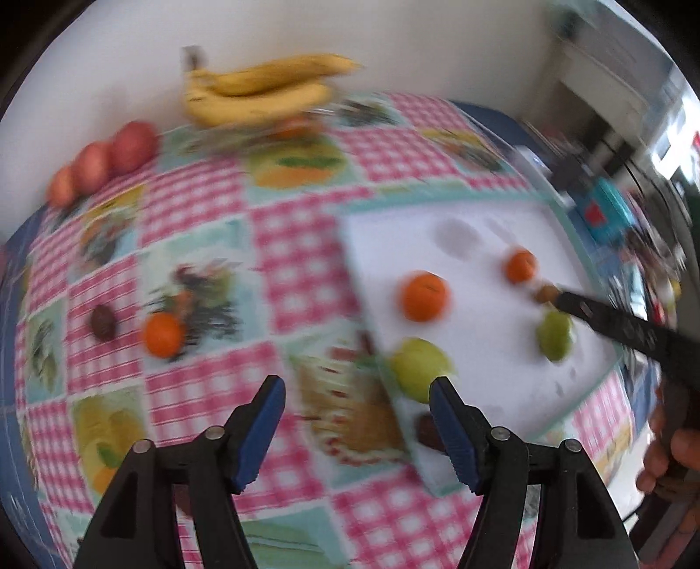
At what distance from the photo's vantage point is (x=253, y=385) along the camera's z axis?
0.18 meters

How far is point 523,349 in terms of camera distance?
216 millimetres

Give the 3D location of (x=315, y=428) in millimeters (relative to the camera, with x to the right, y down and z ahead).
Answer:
(-28, 86, 179)

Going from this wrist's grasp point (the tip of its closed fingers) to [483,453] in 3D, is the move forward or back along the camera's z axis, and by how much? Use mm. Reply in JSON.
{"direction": "back", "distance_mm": 66}

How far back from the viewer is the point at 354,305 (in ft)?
0.71

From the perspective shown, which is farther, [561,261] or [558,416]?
[561,261]

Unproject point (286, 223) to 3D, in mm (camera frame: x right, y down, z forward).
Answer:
(-62, -77, 232)

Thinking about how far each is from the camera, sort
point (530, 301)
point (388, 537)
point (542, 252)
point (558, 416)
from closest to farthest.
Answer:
point (388, 537) < point (558, 416) < point (530, 301) < point (542, 252)

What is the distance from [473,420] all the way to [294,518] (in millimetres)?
160

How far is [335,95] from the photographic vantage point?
9.90 inches

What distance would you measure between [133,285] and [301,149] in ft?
0.77

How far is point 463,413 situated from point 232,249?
0.22 meters

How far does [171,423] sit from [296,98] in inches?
13.36

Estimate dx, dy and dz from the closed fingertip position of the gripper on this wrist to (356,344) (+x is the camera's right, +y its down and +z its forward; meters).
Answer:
(0.002, -0.007, 0.074)

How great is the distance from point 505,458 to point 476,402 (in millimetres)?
150

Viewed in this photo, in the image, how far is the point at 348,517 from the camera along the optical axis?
6.10 inches

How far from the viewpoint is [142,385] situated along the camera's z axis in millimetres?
167

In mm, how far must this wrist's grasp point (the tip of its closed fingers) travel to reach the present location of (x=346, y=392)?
66

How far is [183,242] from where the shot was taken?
0.700 feet

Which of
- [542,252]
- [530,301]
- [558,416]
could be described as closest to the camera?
[558,416]

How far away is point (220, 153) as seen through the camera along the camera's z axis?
25.8cm

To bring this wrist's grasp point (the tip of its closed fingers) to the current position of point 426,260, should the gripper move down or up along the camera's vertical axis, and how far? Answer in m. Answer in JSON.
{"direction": "up", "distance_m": 0.077}

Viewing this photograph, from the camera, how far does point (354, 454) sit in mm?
174

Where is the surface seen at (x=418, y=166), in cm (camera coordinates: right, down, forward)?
(7.5, -16.7, 27.9)

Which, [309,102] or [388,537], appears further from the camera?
[309,102]

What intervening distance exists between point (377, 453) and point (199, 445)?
0.472 ft

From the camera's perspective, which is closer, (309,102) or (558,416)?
(558,416)
